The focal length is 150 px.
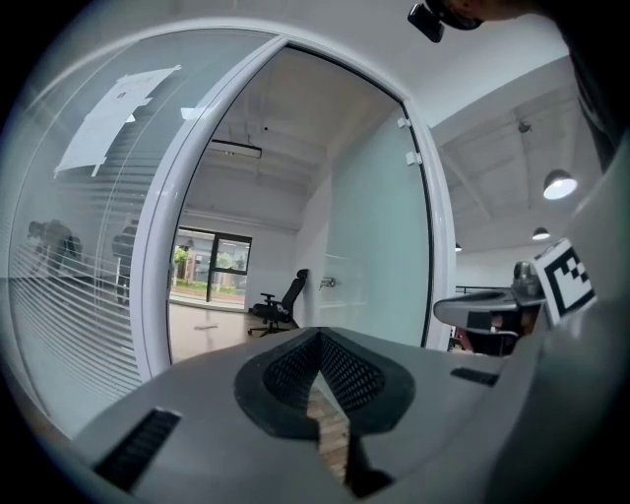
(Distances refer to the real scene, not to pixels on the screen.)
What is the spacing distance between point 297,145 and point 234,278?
3.251 meters

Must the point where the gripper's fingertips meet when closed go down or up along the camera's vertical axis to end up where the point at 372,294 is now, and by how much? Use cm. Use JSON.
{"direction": "down", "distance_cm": 20.0}

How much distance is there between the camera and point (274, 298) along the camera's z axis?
3.323 meters

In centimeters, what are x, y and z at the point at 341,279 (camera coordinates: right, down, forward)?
(19.5, 21.3, 114.5)

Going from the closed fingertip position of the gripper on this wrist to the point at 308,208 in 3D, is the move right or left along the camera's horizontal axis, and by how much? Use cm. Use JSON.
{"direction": "left", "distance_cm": 16.3}

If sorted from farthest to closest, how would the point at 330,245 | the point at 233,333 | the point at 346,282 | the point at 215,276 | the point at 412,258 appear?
the point at 215,276
the point at 233,333
the point at 330,245
the point at 346,282
the point at 412,258

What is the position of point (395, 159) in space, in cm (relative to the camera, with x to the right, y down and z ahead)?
(49.4, -57.8, 78.1)

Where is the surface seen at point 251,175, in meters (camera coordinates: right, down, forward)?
(-1.612, -1.905, 3.297)

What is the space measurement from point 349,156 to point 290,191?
8.570 feet

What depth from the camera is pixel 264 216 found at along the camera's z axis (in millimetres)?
3335

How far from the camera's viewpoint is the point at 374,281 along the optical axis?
2.739ft

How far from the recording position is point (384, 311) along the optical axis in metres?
0.734

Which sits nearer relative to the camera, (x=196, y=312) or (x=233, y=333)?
(x=233, y=333)

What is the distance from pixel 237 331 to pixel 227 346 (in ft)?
1.740

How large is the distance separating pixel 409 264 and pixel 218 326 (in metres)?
2.834

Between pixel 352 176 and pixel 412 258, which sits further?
pixel 352 176

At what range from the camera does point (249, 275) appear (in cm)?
324.7

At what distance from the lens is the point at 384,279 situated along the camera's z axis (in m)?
0.773

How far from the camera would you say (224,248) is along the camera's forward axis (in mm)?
3333

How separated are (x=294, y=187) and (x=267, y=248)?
5.634 feet

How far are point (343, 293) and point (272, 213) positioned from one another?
291.6 cm

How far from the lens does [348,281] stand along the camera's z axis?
3.449ft

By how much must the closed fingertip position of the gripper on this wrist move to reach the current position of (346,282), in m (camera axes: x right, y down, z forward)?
(0.212, 0.170, 0.966)

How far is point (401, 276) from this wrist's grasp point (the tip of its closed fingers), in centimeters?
71.3

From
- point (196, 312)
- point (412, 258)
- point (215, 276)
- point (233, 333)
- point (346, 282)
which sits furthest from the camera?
point (215, 276)

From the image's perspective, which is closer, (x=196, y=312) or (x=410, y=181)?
(x=410, y=181)

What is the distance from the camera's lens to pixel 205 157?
102.72 inches
